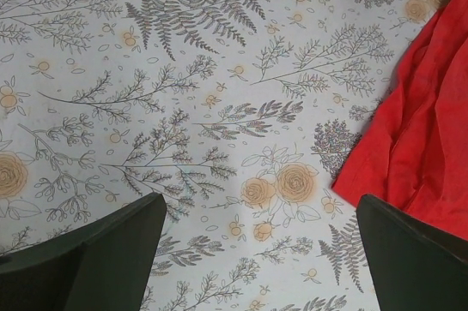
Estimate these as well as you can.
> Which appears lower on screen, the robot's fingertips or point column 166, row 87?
the robot's fingertips
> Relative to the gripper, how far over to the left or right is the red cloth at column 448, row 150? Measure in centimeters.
19.5 cm right
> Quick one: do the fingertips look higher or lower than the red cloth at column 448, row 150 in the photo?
lower
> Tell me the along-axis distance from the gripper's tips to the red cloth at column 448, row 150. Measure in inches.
5.9 in
